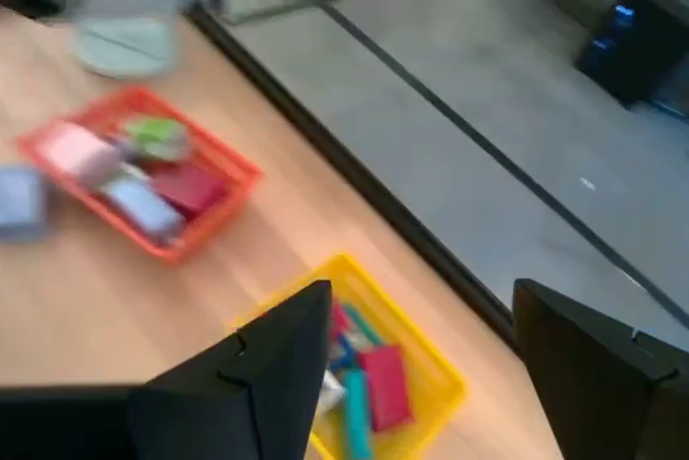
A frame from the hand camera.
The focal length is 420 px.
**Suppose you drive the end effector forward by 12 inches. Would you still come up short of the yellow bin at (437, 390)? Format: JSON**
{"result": false}

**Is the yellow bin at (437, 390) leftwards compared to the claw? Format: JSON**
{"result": false}

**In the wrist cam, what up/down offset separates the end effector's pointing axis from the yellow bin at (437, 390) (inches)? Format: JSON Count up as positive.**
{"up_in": -7.3}

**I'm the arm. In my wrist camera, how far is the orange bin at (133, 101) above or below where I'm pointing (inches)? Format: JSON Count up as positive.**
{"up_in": 1.2}

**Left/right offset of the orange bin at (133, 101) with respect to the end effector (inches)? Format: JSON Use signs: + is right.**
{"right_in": -9.8}

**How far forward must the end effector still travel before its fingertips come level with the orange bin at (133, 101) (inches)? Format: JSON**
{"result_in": 12.0}

